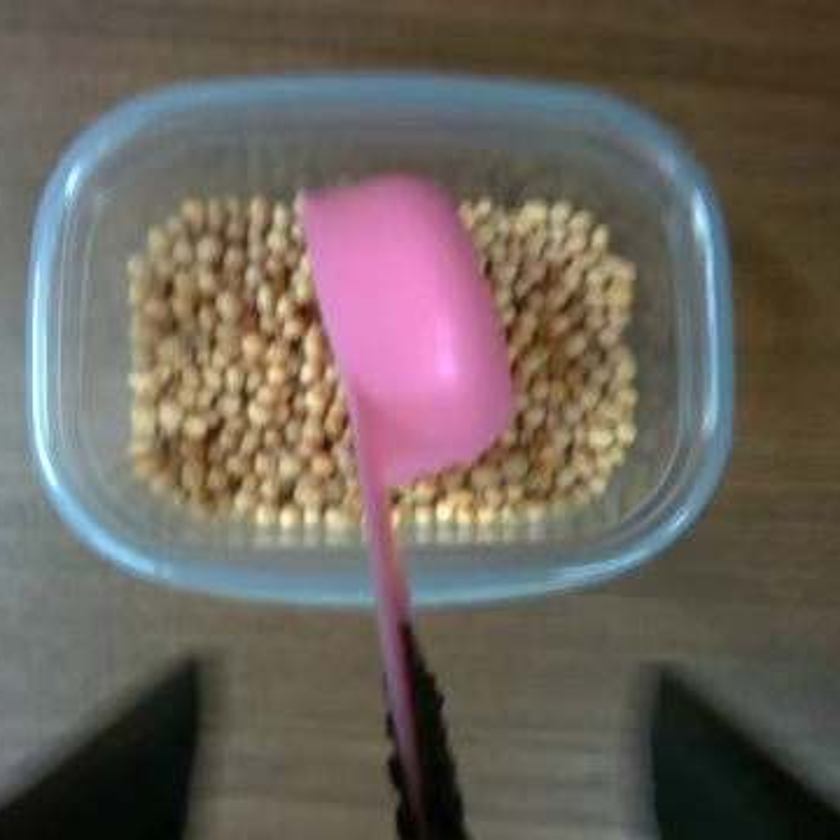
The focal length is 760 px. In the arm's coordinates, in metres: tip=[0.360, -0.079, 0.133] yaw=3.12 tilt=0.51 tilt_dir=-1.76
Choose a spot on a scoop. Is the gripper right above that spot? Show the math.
Scoop: at (411, 316)
Where the gripper would land: (396, 600)
Gap right in the picture: about 0.002 m
Gap up in the picture: about 0.060 m
Picture right, in the arm's axes = (cos(yaw), sin(yaw)) = (cos(3.12), sin(3.12)) = (-1.000, 0.022)
Picture up, in the arm's axes = (-sin(yaw), cos(yaw)) = (-0.022, -1.000)
Move = gap right * picture right + gap up * picture up = 0.002 * (-1.000, 0.022) + 0.060 * (-0.022, -1.000) = (-0.003, -0.060) m
New position = tip + move = (0.360, -0.079) + (-0.003, -0.060) = (0.357, -0.139) m
Length of the move = sqrt((-0.003)^2 + (-0.060)^2) = 0.060 m
Lined up (within 0.02 m)? 0.060 >= 0.02, so no
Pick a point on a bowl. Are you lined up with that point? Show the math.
Bowl: at (514, 141)
Where the gripper would land: (396, 600)
Gap right in the picture: about 0.029 m
Gap up in the picture: about 0.110 m
Picture right, in the arm's axes = (cos(yaw), sin(yaw)) = (cos(3.12), sin(3.12)) = (-1.000, 0.022)
Picture up, in the arm's axes = (-sin(yaw), cos(yaw)) = (-0.022, -1.000)
Move = gap right * picture right + gap up * picture up = 0.029 * (-1.000, 0.022) + 0.110 * (-0.022, -1.000) = (-0.031, -0.109) m
New position = tip + move = (0.360, -0.079) + (-0.031, -0.109) = (0.329, -0.188) m
Length of the move = sqrt((-0.031)^2 + (-0.109)^2) = 0.113 m
Lined up (within 0.02 m)? 0.113 >= 0.02, so no
